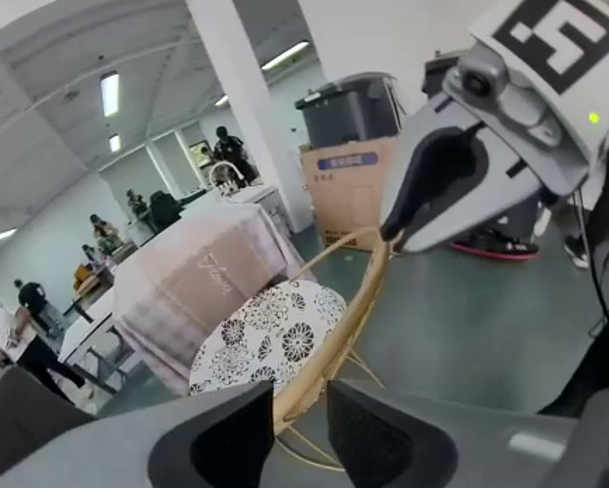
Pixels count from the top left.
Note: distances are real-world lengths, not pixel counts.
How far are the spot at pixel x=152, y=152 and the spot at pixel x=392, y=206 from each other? Roughly 673.4 cm.
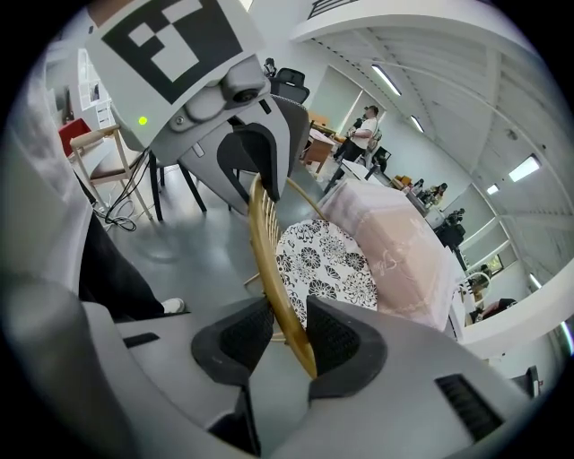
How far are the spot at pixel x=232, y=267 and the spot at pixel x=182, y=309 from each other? Roughly 36.3 cm.
